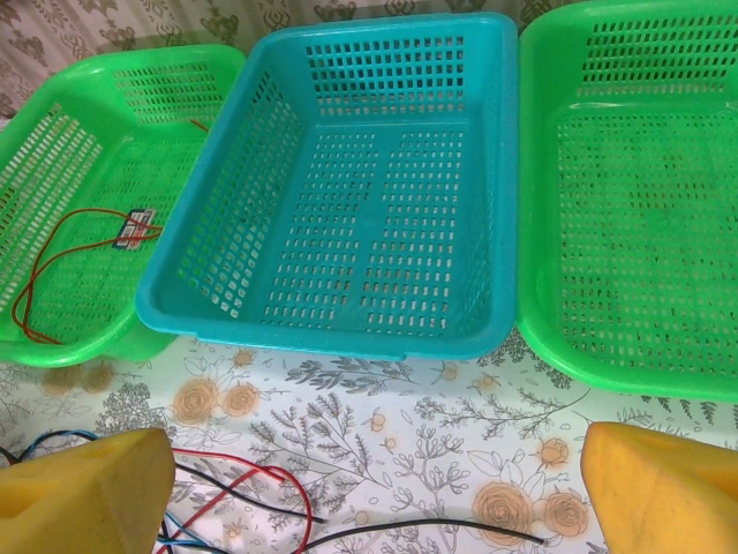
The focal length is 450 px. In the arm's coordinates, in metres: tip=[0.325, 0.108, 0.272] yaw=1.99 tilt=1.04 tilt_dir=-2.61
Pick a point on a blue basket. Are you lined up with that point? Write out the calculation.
Blue basket: at (341, 224)
Spot straight below the gripper: (445, 536)
Error right in the image ≈ -0.075 m
Error up in the image ≈ 0.276 m
Image right, in the arm's axes = (cos(yaw), sin(yaw)) = (cos(1.99), sin(1.99)) = (-0.407, 0.913)
Image up, in the arm's axes = (-sin(yaw), cos(yaw)) = (-0.913, -0.407)
Move = error right · image right + error up · image up = -0.075 · (-0.407, 0.913) + 0.276 · (-0.913, -0.407) = (-0.221, -0.181) m
Goal = tip + move = (0.325, 0.108) + (-0.221, -0.181) = (0.104, -0.073) m
Distance to move = √((-0.221)² + (-0.181)²) = 0.286 m
Lined up (within 0.02 m)? 0.286 ≥ 0.02, so no
